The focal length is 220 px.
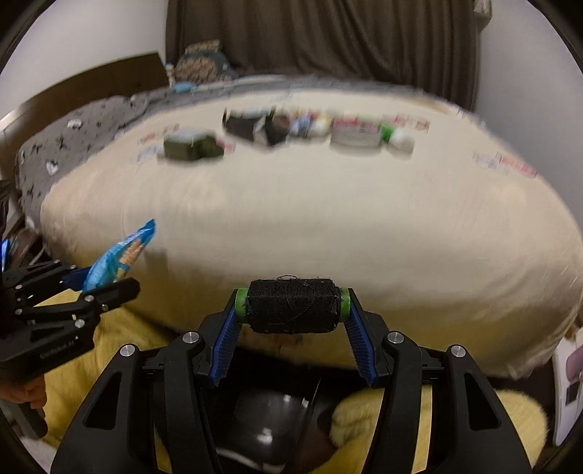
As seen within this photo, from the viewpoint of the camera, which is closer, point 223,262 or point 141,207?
point 223,262

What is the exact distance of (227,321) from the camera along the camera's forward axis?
90mm

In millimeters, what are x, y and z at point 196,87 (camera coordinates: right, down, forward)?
(-715, -1165, 1316)

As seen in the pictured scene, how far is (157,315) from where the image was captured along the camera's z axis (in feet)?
0.986

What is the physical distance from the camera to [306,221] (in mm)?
177

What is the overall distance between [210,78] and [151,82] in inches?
19.19

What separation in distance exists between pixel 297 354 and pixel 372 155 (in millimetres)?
266

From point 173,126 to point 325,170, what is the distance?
0.505m

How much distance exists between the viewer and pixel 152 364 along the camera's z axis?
6.3cm

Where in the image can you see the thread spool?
(292, 306)

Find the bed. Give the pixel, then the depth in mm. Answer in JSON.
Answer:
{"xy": [328, 219], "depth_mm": 174}

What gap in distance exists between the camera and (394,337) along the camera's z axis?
0.072m

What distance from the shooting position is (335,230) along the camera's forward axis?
16.9 cm

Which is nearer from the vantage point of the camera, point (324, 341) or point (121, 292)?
point (121, 292)

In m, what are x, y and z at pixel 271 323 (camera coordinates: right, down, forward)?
(-0.009, 0.040, 0.101)

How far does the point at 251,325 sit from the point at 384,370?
66 millimetres

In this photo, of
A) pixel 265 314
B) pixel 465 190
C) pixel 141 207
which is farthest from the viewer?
pixel 141 207

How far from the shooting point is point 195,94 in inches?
39.70

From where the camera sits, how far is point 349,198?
0.604ft
